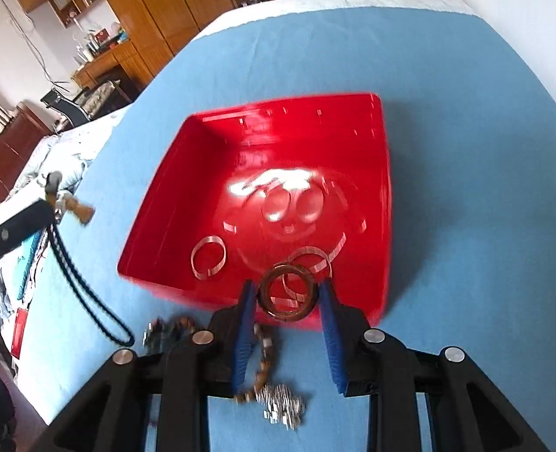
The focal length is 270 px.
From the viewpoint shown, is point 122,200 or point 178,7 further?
point 178,7

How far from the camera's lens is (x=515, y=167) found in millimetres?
234

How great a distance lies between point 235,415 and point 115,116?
1.60 meters

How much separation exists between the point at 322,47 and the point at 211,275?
1.614 ft

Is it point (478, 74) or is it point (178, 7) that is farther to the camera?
point (178, 7)

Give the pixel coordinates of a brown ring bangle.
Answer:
[286, 292]

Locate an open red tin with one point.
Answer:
(382,199)

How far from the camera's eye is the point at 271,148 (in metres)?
0.35

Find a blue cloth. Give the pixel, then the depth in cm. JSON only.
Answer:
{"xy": [485, 137], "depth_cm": 26.6}

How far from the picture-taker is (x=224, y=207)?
1.059 ft

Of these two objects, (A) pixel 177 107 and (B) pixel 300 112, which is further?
(A) pixel 177 107

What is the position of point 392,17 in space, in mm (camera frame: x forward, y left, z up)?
(502, -296, 544)

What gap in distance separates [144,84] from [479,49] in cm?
294.1

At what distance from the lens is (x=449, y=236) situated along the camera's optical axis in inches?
8.98

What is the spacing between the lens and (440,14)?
488 mm

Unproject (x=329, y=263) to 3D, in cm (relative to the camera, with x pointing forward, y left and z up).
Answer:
(25.1, -4.8, -3.6)

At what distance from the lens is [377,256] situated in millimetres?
240

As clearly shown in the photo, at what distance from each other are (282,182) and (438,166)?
7.40 inches

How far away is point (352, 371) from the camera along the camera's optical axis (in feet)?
0.22

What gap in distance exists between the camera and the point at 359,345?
7.5 cm
